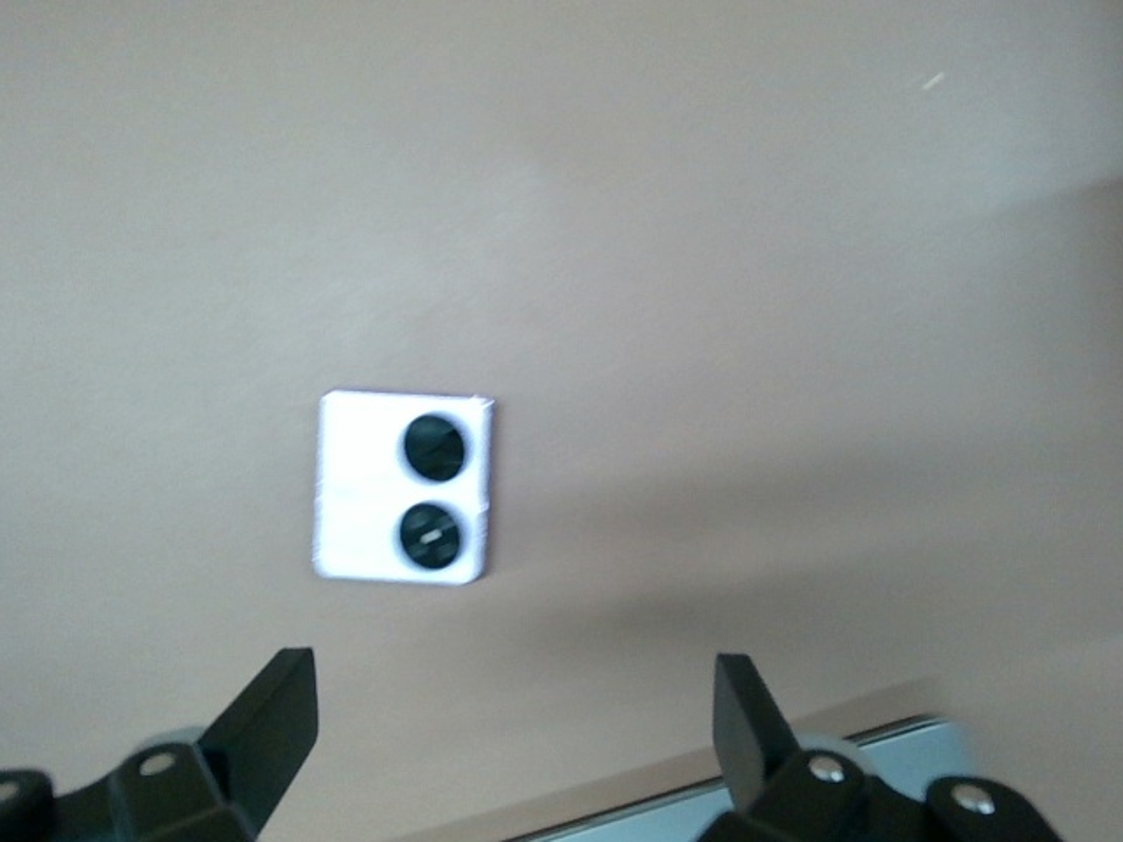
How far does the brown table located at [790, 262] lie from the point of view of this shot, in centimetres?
32.3 cm
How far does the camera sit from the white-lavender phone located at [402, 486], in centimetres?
31.1 cm
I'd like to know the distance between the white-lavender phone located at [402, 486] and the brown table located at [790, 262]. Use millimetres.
211 mm
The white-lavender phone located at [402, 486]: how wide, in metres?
0.079 m
